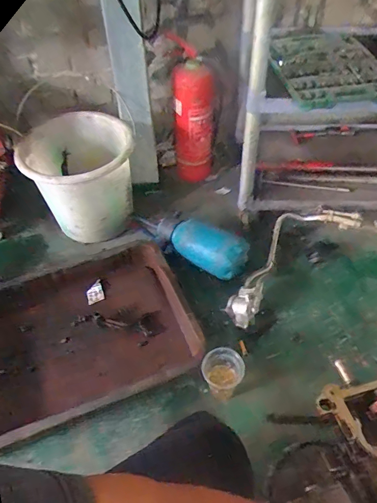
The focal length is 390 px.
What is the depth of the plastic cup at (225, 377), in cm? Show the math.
Endpoints: (222, 346), (222, 400)
Actual size ≈ 12.4 cm
Size in pixels = 400 − 346 = 54 px
Distance from the camera = focal length × actual size / size in pixels = 390 × 12.4 / 54 = 89.6 cm
